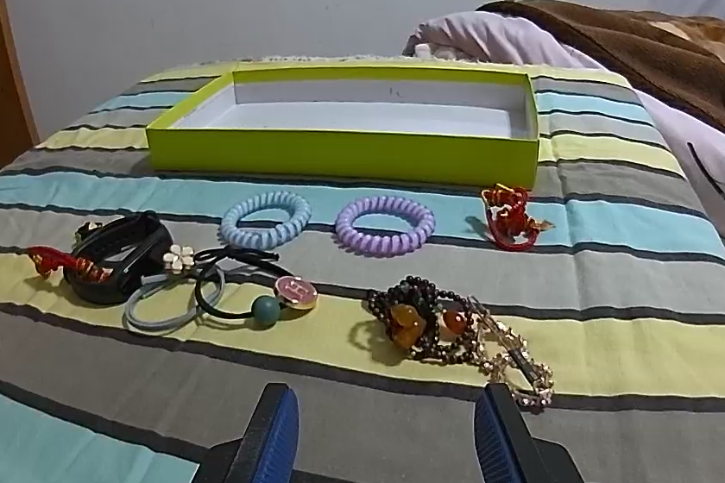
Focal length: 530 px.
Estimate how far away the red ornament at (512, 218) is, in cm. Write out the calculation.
Real span ≈ 3.9 cm
Edges: (491, 188), (532, 246)
Span in pixels = √((532 − 491)² + (246 − 188)²) = 71 px
Depth = focal length × real span ÷ span in pixels = 530 × 3.9 ÷ 71 = 29.1 cm
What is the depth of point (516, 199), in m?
0.284
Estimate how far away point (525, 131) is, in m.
0.401
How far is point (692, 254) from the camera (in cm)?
26.1
